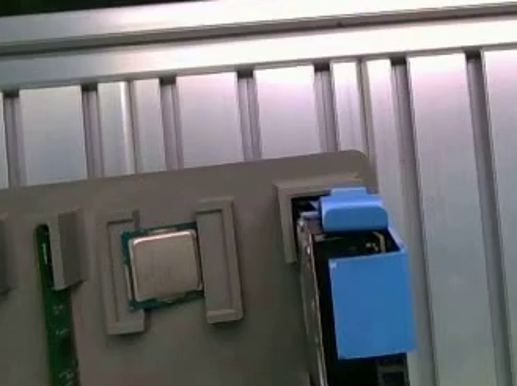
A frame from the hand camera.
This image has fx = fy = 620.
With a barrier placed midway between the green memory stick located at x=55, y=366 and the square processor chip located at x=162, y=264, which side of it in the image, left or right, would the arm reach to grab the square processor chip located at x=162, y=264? Right
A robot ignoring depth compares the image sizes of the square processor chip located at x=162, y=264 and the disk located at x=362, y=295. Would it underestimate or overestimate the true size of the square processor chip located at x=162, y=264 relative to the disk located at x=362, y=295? Underestimate
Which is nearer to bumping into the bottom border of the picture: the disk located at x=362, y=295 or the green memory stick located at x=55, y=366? The green memory stick
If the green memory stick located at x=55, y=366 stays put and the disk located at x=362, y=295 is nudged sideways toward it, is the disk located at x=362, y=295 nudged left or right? Left
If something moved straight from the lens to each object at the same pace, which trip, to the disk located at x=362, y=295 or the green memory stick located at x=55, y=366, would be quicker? The disk
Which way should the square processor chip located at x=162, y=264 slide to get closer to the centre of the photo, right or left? Right
